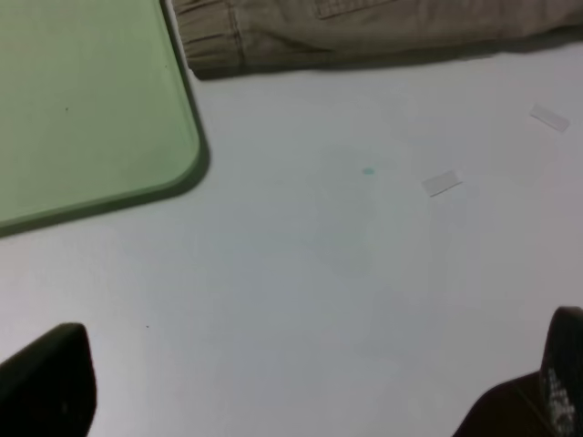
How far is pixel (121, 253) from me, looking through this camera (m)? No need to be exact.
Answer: Depth: 0.36 metres.
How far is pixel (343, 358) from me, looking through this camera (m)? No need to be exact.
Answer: Depth: 0.34 metres.
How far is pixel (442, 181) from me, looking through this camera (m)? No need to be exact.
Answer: Depth: 0.40 metres.
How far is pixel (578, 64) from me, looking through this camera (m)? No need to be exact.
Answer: Depth: 0.46 metres.
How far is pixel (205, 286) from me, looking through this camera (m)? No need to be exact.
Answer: Depth: 0.36 metres.
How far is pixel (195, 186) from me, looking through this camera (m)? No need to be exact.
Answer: Depth: 0.39 metres.
